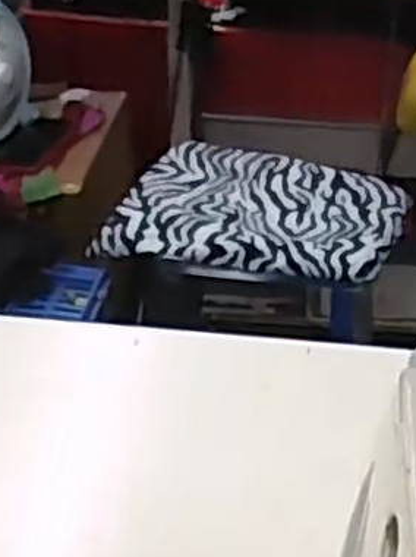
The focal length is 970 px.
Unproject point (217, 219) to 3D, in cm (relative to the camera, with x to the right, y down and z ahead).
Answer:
(1.3, -7.8, 128.5)

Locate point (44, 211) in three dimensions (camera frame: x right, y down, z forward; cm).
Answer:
(-24.9, -10.3, 152.5)

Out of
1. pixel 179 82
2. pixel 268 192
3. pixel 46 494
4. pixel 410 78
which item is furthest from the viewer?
pixel 179 82

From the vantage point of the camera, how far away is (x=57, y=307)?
1.231m

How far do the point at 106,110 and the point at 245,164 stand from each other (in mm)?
443

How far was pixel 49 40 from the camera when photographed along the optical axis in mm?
2091

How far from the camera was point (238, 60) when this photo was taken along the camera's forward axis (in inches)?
83.26

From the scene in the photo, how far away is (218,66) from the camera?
2.134 m

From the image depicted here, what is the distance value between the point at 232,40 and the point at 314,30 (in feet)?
0.629

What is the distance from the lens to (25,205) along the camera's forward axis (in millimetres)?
1517

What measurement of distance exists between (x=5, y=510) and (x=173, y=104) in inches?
59.64

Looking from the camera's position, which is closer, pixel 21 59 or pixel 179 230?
pixel 179 230

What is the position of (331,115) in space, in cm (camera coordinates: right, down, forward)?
(26.2, -34.7, 204.2)

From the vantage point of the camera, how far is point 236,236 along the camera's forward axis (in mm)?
1229

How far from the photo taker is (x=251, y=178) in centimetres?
141.7

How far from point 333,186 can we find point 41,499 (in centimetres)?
97.4

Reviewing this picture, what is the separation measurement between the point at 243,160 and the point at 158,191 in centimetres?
16.8

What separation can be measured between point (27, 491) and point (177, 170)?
96.9 centimetres

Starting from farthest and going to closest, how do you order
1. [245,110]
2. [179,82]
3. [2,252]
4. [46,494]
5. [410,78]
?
[245,110] → [179,82] → [410,78] → [2,252] → [46,494]

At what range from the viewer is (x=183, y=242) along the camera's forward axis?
1229 mm

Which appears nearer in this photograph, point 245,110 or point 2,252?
point 2,252

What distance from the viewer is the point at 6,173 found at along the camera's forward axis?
5.039ft

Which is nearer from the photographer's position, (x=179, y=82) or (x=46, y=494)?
(x=46, y=494)
